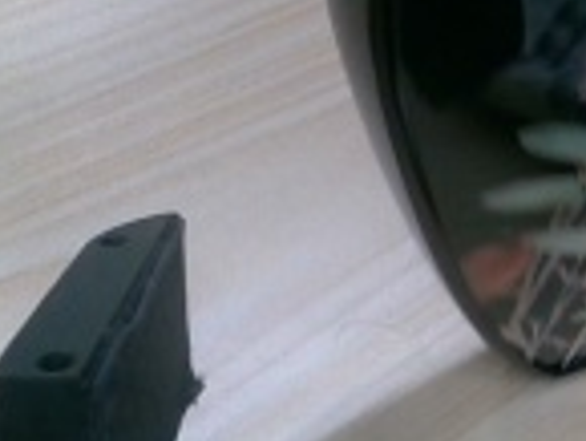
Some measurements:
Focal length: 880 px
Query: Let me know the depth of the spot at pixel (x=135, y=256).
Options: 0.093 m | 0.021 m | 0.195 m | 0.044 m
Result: 0.093 m
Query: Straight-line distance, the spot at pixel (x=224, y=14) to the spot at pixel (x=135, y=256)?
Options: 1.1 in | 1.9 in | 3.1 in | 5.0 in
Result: 5.0 in
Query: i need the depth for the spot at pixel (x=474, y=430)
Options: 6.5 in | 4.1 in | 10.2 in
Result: 6.5 in
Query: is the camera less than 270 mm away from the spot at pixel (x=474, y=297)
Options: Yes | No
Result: Yes
